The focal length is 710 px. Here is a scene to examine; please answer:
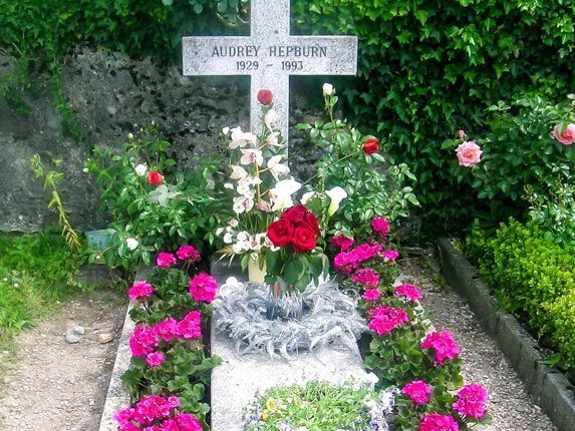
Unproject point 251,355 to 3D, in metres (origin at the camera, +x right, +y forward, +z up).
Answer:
(-0.17, 3.28, -0.65)

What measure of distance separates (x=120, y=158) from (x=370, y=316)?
1.84m

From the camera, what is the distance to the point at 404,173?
460 cm

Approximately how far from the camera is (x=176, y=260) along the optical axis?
4.04 metres

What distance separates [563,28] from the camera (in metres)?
4.34

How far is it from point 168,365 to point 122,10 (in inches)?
89.1

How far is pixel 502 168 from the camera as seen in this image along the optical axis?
440 cm

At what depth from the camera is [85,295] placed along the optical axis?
4444 millimetres

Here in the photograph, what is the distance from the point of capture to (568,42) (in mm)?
4446

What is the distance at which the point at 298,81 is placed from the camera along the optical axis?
4.60 metres

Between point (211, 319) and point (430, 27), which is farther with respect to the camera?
point (430, 27)

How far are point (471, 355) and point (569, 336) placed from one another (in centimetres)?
62

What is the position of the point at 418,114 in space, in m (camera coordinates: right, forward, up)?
(0.86, 4.66, 0.66)

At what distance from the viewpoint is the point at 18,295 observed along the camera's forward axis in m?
4.16

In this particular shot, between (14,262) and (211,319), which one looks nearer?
(211,319)

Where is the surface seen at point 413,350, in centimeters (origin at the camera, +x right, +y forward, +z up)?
(56, 315, -60)

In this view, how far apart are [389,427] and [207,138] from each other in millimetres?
2441

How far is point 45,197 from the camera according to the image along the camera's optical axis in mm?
4828

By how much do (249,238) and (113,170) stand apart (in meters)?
1.40

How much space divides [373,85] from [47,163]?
7.35 feet
